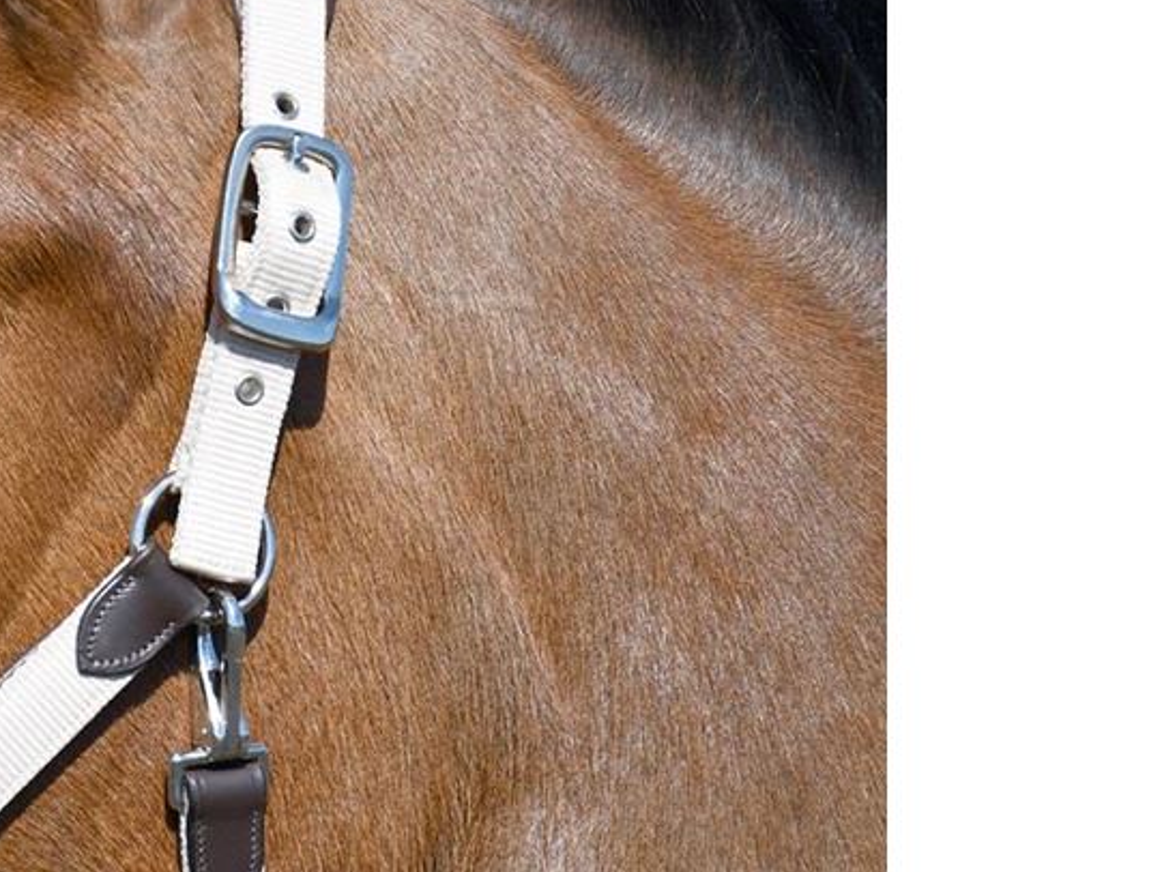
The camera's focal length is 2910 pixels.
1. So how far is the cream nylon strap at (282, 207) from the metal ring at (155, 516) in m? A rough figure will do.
approx 0.09 m
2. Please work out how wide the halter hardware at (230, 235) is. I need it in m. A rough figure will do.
Maybe 0.03 m.
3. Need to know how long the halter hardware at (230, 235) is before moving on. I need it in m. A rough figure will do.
0.06 m end to end.
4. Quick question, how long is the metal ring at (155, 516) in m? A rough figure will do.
Best guess, 0.04 m.
